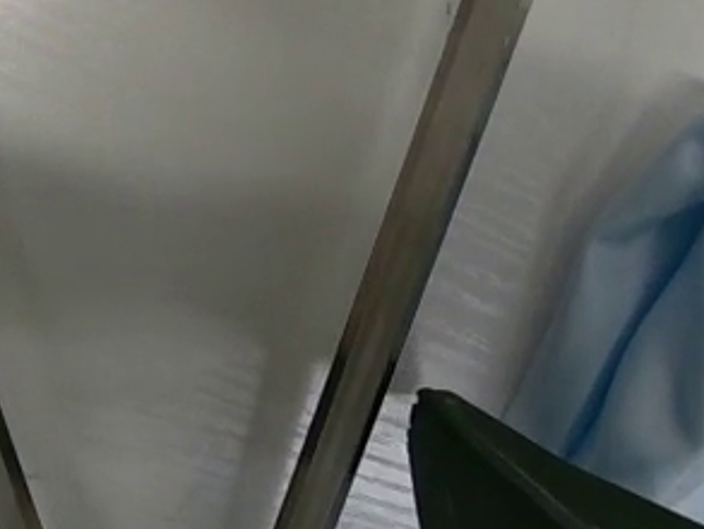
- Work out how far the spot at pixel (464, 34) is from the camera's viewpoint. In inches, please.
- ~5 inches
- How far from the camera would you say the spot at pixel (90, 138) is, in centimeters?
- ~13 centimeters
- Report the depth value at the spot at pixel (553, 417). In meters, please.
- ~0.15 meters
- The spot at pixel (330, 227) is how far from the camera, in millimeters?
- ~144 millimeters
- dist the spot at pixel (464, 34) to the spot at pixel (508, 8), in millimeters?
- ~7 millimeters
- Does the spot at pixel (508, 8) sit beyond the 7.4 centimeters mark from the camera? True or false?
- true
